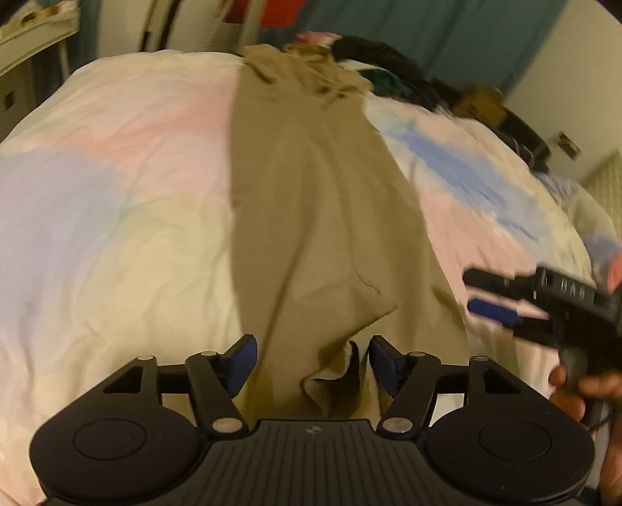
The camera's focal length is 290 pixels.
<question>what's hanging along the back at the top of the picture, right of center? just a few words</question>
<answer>a blue curtain</answer>
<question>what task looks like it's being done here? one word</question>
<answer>folding</answer>
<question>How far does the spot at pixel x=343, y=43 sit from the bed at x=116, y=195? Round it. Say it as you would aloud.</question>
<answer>one hundred twenty-one centimetres</answer>
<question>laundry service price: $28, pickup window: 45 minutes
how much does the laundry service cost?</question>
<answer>the laundry service costs $28.</answer>
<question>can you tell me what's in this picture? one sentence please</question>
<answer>a black gripper reaches toward a tan piece of clothing laid out on a bed with pastel bedding, with a hand holding another black device at the right.</answer>
